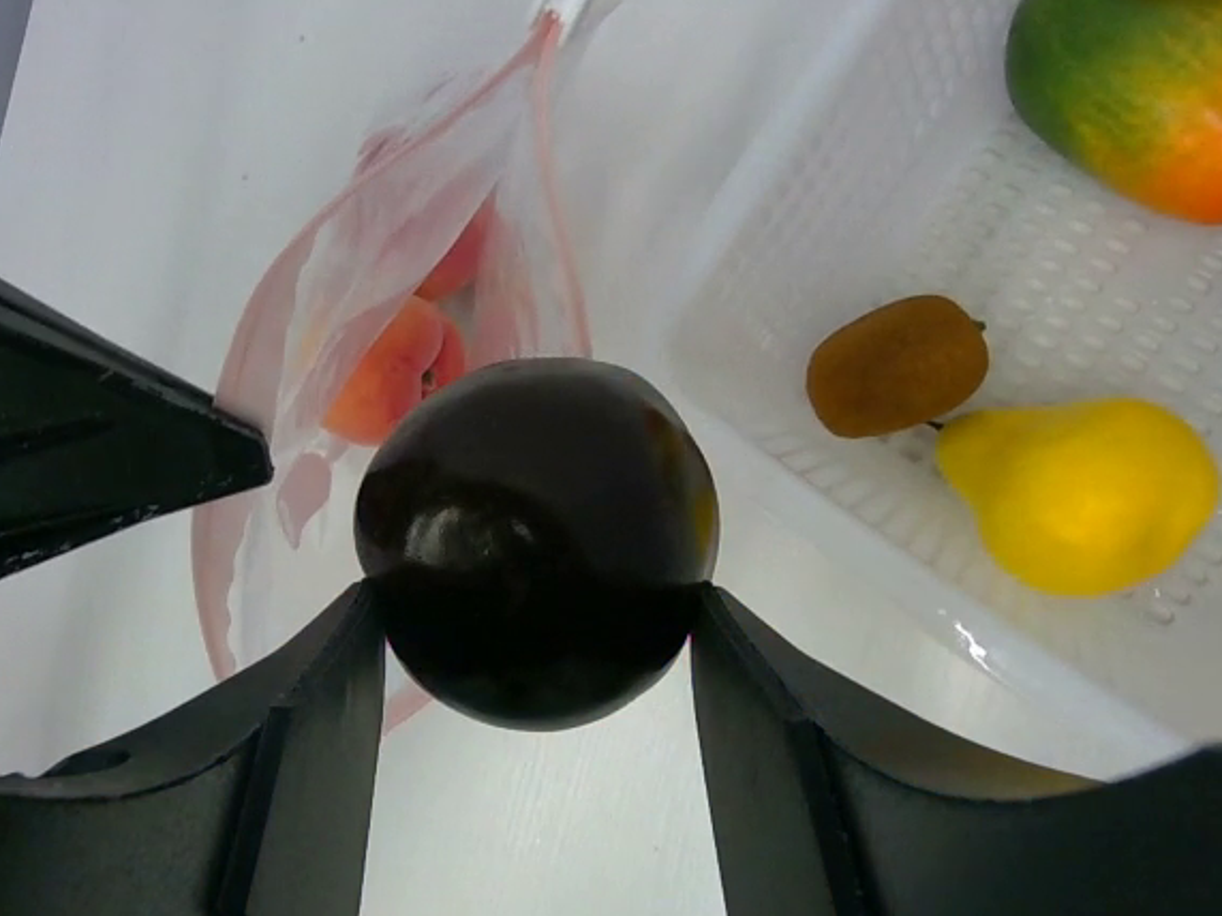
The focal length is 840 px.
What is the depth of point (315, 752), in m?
0.097
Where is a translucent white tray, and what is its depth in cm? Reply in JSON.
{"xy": [799, 232], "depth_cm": 32.8}
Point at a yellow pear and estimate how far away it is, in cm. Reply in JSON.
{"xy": [1077, 495], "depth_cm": 27.7}
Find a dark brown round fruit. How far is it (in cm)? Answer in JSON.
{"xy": [538, 533], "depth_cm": 12.2}
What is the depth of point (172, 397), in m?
0.179
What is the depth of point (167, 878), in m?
0.060
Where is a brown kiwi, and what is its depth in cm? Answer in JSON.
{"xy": [897, 364], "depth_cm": 31.9}
